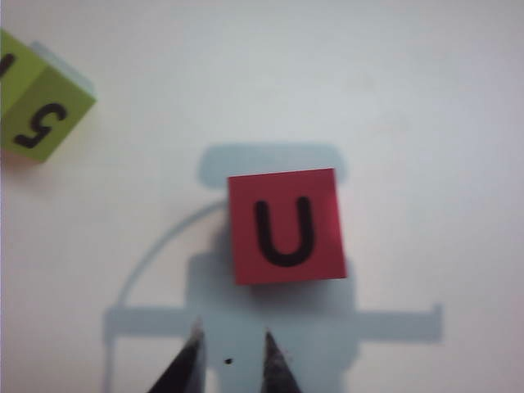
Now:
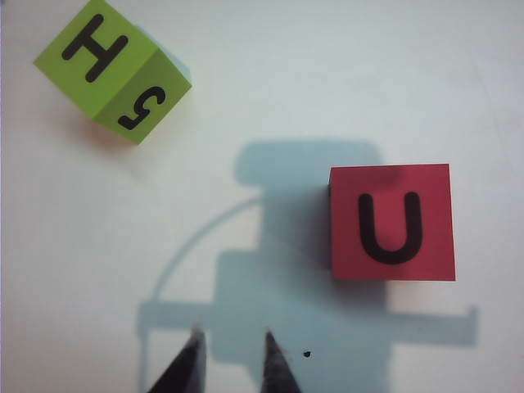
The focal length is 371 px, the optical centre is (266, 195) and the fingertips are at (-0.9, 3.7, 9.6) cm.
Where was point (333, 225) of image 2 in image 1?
[232, 233]
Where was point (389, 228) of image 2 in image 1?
[284, 232]
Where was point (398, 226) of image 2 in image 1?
[292, 230]
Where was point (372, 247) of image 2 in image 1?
[270, 252]
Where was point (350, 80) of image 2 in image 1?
[255, 89]
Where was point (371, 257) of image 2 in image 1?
[270, 261]
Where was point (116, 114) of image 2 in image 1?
[10, 133]
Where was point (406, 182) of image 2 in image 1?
[297, 188]
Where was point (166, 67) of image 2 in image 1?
[61, 83]
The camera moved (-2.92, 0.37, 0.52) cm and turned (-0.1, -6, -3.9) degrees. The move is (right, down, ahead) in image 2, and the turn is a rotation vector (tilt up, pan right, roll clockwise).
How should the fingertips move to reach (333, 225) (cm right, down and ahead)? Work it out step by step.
Match in image 1: (232, 233)
Lens distortion: small
Without the rotation = (232, 233) rotated by (0.1, 6, 3.9) degrees = (268, 231)
Parallax in x = 268 − 333 = -65 px
Pixels from centre = 268 − 266 = 2 px
Depth = (focal length × move right − pixels from centre × move ahead) / parallax = (371 × (-2.92) − 2 × 0.52) / (-65) = (-1083.32 − 1.04) / (-65) = -1084.36 / (-65) = 16.7 cm
Right of the camera = (x − centre x) × depth / focal length = (333 − 266) × 16.7 / 371 = 3.0 cm
Down from the camera = (y − centre y) × depth / focal length = (225 − 195) × 16.7 / 371 = 1.4 cm
Offset = (right, down, depth) − fingertips = (3.0, 1.4, 16.7) − (-0.9, 3.7, 9.6) = (3.9, -2.3, 7.1) cm
Would closing now pinch that exact spot? no
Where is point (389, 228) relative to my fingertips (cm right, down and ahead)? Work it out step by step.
Match in image 1: (284, 232)
Lens distortion: small
Without the rotation = (284, 232) rotated by (0.1, 6, 3.9) degrees = (321, 234)
Parallax in x = 321 − 389 = -68 px
Pixels from centre = 321 − 266 = 55 px
Depth = (focal length × move right − pixels from centre × move ahead) / parallax = (371 × (-2.92) − 55 × 0.52) / (-68) = (-1083.32 − 28.6) / (-68) = -1111.92 / (-68) = 16.4 cm
Right of the camera = (x − centre x) × depth / focal length = (389 − 266) × 16.4 / 371 = 5.4 cm
Down from the camera = (y − centre y) × depth / focal length = (228 − 195) × 16.4 / 371 = 1.5 cm
Offset = (right, down, depth) − fingertips = (5.4, 1.5, 16.4) − (-0.9, 3.7, 9.6) = (6.3, -2.2, 6.8) cm
Would closing now pinch that exact spot? no
